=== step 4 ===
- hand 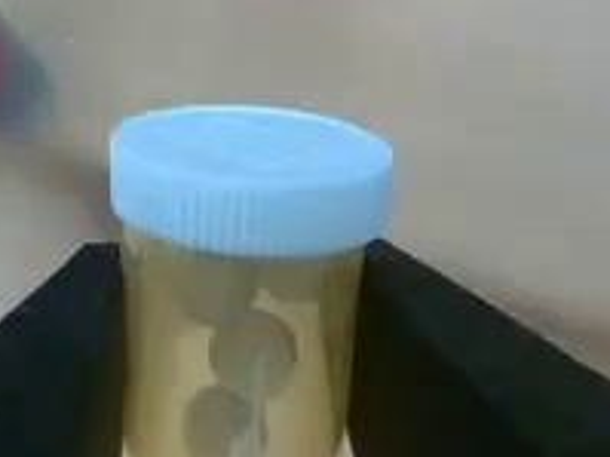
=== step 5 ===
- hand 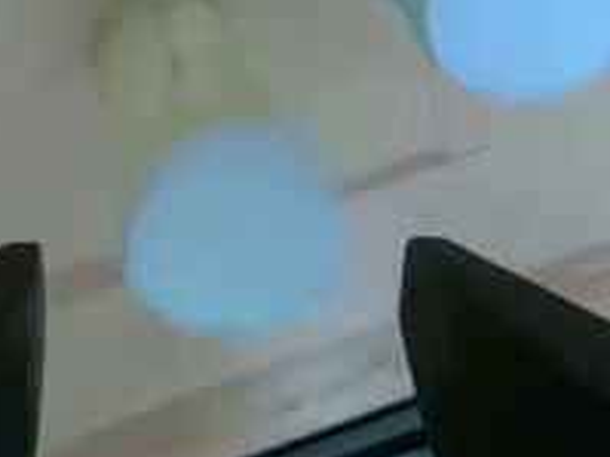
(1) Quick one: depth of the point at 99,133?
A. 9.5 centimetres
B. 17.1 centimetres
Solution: B.
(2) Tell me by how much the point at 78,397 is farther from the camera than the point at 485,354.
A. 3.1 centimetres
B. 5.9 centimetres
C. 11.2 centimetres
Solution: C.
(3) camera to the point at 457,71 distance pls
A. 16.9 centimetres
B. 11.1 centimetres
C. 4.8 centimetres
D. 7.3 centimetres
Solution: B.
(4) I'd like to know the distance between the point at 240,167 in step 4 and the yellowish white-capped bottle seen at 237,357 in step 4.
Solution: 1.7 centimetres
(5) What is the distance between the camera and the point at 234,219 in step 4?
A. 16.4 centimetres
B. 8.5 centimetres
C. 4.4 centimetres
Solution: B.
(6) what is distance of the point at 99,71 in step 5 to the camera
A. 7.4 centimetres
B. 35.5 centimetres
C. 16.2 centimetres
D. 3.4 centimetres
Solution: C.
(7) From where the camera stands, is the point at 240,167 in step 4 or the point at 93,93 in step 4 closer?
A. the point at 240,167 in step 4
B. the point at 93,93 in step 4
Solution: A.
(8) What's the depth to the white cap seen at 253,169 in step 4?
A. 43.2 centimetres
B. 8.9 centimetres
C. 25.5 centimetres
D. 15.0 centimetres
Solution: B.
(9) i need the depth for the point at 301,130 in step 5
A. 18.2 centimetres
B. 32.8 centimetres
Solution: A.
